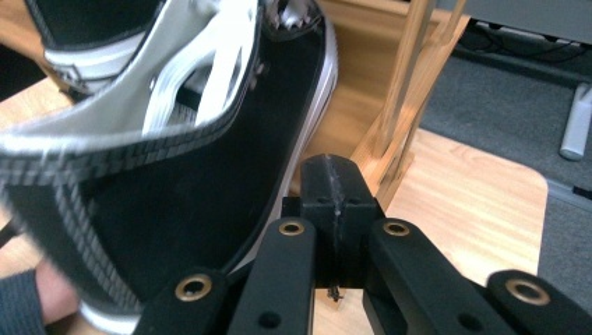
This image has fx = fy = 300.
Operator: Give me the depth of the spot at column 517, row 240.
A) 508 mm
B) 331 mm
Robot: B) 331 mm
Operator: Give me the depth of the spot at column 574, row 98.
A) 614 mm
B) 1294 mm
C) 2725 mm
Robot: B) 1294 mm
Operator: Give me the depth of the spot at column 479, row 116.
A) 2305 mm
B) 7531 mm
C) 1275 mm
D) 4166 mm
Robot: C) 1275 mm
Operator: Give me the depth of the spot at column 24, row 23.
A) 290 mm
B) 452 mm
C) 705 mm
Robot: A) 290 mm
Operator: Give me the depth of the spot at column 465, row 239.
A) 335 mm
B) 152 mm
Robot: A) 335 mm
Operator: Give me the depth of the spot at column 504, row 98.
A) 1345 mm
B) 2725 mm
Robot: A) 1345 mm
